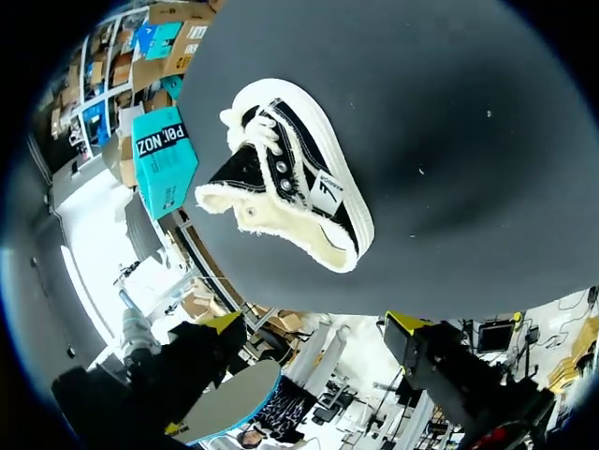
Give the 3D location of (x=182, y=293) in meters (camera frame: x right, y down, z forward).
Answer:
(-1.142, 0.483, 1.418)

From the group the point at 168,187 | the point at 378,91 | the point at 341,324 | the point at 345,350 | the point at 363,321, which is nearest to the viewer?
the point at 378,91

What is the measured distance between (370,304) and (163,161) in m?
0.543

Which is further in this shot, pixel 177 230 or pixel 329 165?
pixel 177 230

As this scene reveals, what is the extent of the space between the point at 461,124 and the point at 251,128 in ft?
0.651

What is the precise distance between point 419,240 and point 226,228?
18.15 inches

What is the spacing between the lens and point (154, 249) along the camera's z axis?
2.269 metres

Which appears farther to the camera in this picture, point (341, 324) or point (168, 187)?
point (341, 324)

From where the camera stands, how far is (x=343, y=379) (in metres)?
2.660

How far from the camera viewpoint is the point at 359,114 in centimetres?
17.0

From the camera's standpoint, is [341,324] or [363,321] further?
[341,324]

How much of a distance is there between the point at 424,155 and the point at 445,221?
0.238ft

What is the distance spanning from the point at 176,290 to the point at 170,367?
55.81 inches

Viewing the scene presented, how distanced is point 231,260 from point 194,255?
2.977 ft

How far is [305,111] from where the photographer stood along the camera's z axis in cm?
17.6

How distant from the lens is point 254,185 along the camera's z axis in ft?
0.491

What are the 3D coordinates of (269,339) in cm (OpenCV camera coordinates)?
(-58.0, 135.1, 235.6)

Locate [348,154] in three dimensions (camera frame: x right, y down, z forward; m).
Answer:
(0.040, -0.094, 0.202)

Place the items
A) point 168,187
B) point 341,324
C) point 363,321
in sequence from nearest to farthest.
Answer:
point 168,187, point 363,321, point 341,324

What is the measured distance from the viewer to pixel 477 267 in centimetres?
16.6

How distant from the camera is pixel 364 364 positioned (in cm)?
211.2

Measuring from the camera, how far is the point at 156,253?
2.286 m

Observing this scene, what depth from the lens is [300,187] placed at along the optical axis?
0.172 m
